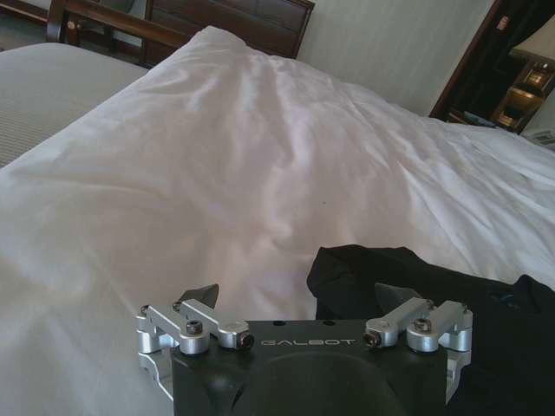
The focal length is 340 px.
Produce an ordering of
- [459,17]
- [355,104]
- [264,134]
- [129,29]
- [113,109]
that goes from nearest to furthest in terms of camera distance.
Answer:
[113,109] < [264,134] < [355,104] < [129,29] < [459,17]

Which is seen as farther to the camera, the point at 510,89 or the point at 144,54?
the point at 144,54

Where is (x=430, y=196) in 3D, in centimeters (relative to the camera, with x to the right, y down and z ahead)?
(23.7, -2.6, 53.5)

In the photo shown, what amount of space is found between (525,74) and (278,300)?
2.660m

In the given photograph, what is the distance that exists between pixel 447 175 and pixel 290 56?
2.320 metres

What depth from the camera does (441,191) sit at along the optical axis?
1.895 ft

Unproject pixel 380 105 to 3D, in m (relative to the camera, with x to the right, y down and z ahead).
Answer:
(0.351, -0.374, 1.187)

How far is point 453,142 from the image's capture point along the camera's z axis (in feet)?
3.712

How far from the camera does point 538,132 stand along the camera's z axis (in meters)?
1.981

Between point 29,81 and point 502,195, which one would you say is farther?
point 29,81

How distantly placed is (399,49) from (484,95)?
90.8cm

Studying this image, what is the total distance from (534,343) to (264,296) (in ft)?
0.814

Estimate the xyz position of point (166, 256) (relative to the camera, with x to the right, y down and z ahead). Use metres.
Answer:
(-0.075, 0.030, 0.229)

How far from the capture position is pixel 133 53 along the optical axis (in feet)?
9.675

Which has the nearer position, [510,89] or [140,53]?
[510,89]

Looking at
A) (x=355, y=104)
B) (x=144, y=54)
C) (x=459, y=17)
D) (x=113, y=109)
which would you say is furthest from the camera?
(x=459, y=17)

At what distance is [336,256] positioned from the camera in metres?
0.271

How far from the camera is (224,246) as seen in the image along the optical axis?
0.914ft

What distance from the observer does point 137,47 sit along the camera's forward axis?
9.592 ft

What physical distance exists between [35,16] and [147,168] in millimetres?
2668

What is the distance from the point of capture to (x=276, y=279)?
0.272 metres

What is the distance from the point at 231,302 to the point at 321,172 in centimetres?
27.1

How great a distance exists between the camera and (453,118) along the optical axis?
7.390 ft
